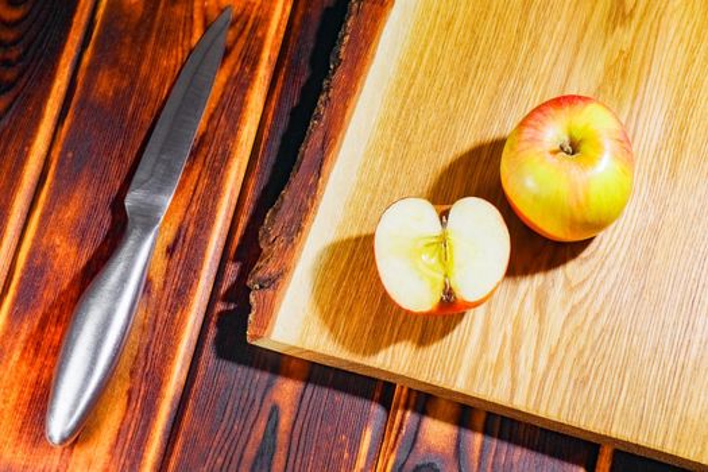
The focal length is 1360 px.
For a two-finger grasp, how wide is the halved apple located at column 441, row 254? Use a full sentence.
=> The physical width of the halved apple located at column 441, row 254 comes out to 6.6 cm.
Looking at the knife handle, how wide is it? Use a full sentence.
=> In reality, the knife handle is 2.9 cm wide.
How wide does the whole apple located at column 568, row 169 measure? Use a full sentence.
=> The whole apple located at column 568, row 169 measures 7.1 cm across.
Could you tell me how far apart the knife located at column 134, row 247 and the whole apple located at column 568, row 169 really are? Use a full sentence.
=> The segment joining the knife located at column 134, row 247 and the whole apple located at column 568, row 169 has a length of 23.2 cm.
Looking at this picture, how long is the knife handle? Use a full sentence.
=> The maximum extent of the knife handle is roughly 12.4 cm.
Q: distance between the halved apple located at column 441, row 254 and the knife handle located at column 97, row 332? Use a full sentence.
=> The direct distance between the halved apple located at column 441, row 254 and the knife handle located at column 97, row 332 works out to 18.3 cm.
